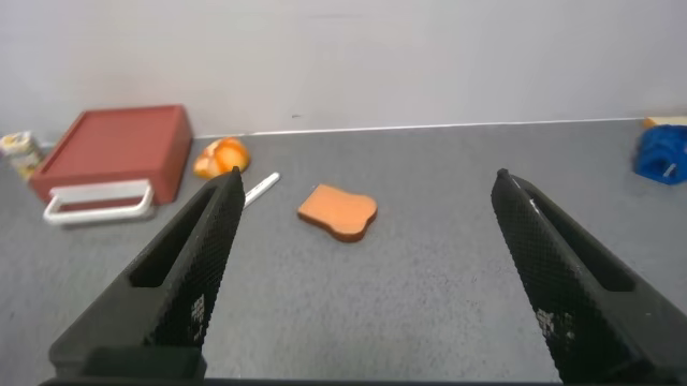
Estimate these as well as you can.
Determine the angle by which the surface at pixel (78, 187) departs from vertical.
8°
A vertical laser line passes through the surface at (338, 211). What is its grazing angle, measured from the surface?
89°
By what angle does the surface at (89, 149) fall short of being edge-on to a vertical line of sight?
88°
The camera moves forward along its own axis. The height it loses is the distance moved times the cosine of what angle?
47°
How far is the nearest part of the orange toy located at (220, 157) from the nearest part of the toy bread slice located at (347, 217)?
15.4 cm
